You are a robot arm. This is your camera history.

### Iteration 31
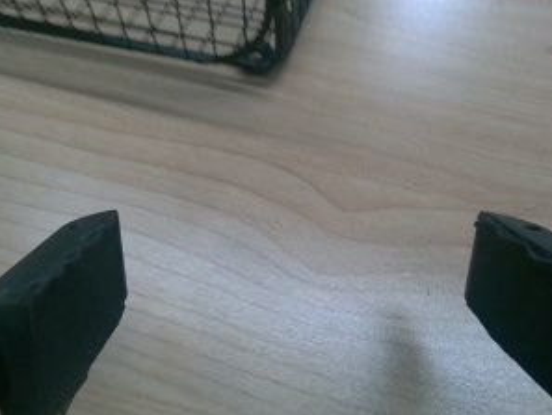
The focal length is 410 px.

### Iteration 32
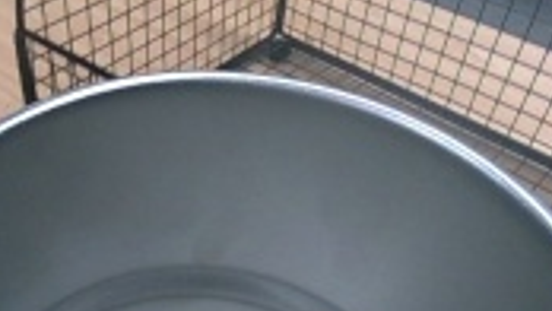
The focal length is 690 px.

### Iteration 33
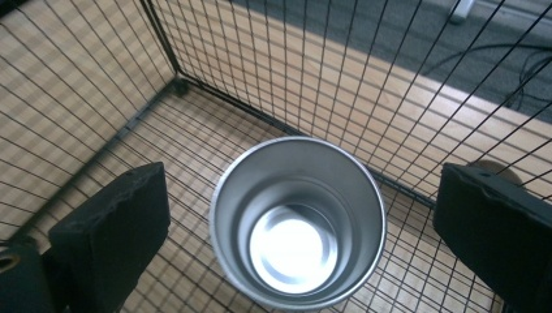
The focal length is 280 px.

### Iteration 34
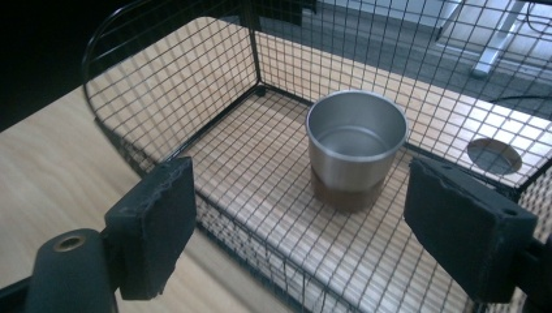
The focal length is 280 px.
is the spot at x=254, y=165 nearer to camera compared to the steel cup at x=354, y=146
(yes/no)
no
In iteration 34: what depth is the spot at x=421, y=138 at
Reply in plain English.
The estimated depth of the spot at x=421, y=138 from the camera is 32.1 centimeters.
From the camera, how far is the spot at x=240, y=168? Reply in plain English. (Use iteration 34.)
From the lens, the spot at x=240, y=168 is about 31.8 centimeters away.
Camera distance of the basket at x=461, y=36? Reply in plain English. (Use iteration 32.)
The camera sees the basket at x=461, y=36 at a depth of 51.9 centimeters.
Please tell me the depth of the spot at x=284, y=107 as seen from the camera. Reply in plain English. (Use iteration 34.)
The camera is separated from the spot at x=284, y=107 by 37.4 centimeters.
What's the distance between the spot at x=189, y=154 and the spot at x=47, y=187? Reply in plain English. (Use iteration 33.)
The direct distance between the spot at x=189, y=154 and the spot at x=47, y=187 works out to 12.3 centimeters.
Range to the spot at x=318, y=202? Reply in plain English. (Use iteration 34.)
The camera sees the spot at x=318, y=202 at a depth of 28.1 centimeters.
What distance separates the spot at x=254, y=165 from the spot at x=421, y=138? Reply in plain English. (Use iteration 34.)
The spot at x=254, y=165 and the spot at x=421, y=138 are 19.1 centimeters apart.
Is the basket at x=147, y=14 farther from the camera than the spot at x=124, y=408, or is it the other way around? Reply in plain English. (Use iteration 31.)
Out of the basket at x=147, y=14 and the spot at x=124, y=408, the one further from the camera is the basket at x=147, y=14.
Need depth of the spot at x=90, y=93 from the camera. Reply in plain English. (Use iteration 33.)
Along the camera's viewing axis, the spot at x=90, y=93 is 28.8 centimeters out.
